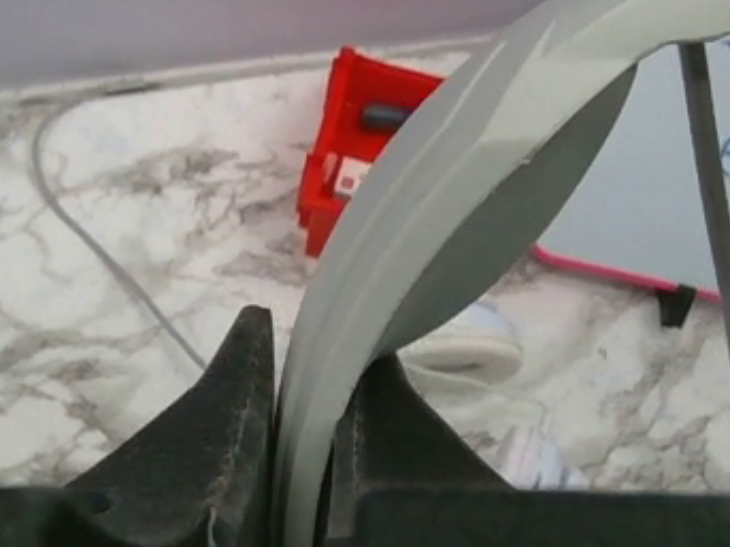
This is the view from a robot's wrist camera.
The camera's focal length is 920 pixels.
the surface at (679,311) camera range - 0.649 m
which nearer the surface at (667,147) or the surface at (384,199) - the surface at (384,199)
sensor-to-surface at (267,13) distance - 0.699 m
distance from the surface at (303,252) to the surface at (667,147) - 0.262 m
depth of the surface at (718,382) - 0.654 m
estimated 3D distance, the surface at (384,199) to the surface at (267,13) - 0.633 m
